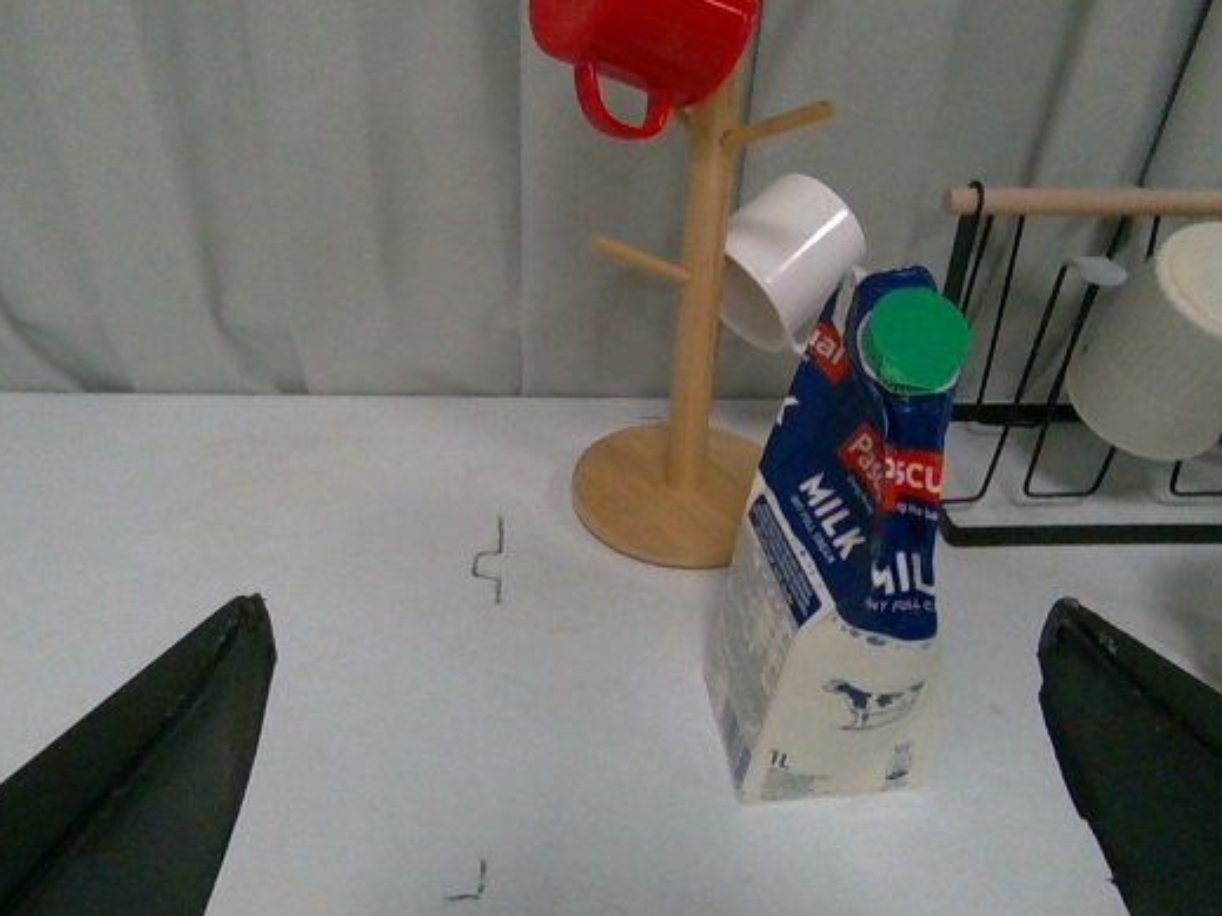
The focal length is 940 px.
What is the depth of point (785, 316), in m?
0.468
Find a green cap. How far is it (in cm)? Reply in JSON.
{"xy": [917, 335], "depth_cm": 28.0}
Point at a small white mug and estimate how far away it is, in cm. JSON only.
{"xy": [1199, 335], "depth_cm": 41.0}
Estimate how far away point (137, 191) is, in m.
0.534
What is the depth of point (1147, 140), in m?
0.526
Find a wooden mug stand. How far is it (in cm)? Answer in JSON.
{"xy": [660, 488], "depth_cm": 53.0}
